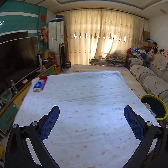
From the viewpoint of this photo, the surface at (35, 97) is 37.1 cm away.
From the viewpoint of this photo, the red box at (44, 80) is 49.6 cm away.
From the viewpoint of this photo, the dotted white tablecloth at (85, 98) is 36.9 cm away.
From the viewpoint of this photo, the surface at (131, 121) is 7.4 cm away.
From the viewpoint of this photo, the surface at (23, 82) is 121.3 cm away.
From the viewpoint of this photo, the surface at (30, 112) is 28.5 cm away.
